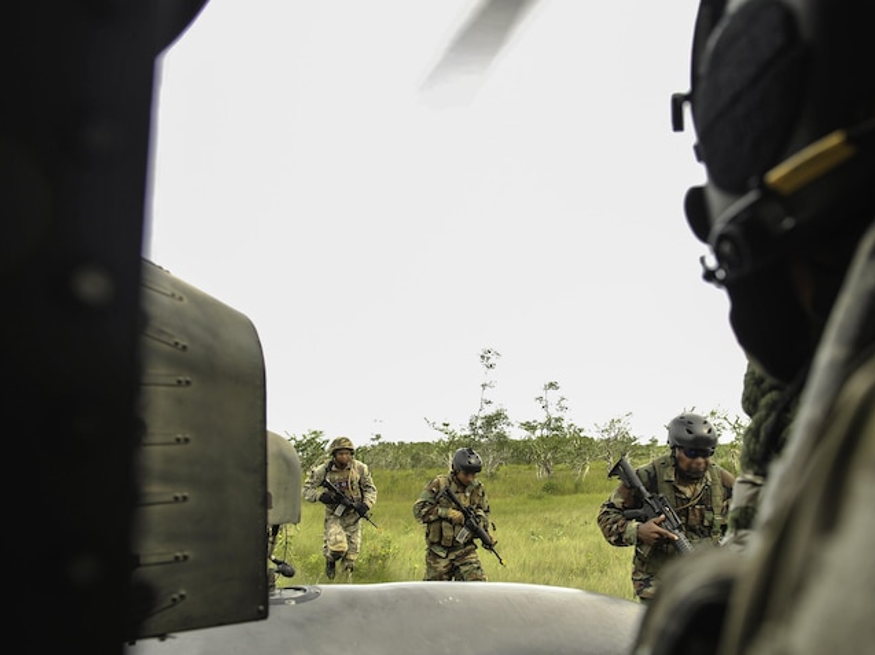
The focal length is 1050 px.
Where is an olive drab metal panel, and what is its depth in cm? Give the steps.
Position in the image: (198, 462)
Edge pixels: (195, 289), (201, 626)
Size in pixels = √((201 − 195)² + (626 − 289)²) = 337 px
True size ≈ 94.1 cm
Depth = focal length × true size ÷ size in pixels = 1050 × 94.1 ÷ 337 = 293.2 cm
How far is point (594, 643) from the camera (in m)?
3.755
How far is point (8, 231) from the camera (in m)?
2.094
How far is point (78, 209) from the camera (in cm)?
212.3
